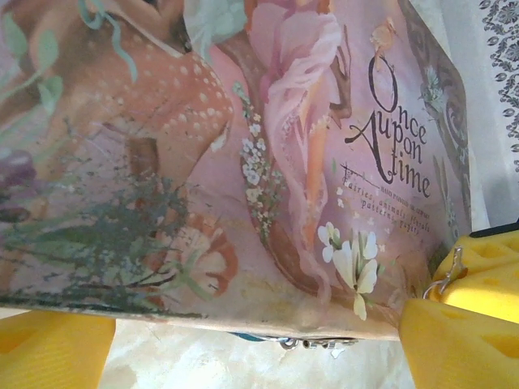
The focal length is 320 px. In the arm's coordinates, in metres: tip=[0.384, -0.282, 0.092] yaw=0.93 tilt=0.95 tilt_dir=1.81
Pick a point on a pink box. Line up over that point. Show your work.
Pink box: at (243, 162)
Spot straight below the gripper: (256, 313)
Gap right in the image ≈ -0.016 m
Gap up in the image ≈ 0.039 m
Image right, in the arm's axes = (cos(yaw), sin(yaw)) = (cos(0.93), sin(0.93)) = (0.598, 0.802)
Image up, in the arm's axes = (-sin(yaw), cos(yaw)) = (-0.802, 0.598)
Move = gap right × image right + gap up × image up = -0.016 × (0.598, 0.802) + 0.039 × (-0.802, 0.598) = (-0.041, 0.010) m
Target = tip + move = (0.384, -0.282) + (-0.041, 0.010) = (0.343, -0.272) m
Length of the move = √((-0.041)² + 0.010²) = 0.042 m
Lined up before the move (within 0.02 m)? 0.042 ≥ 0.02, so no
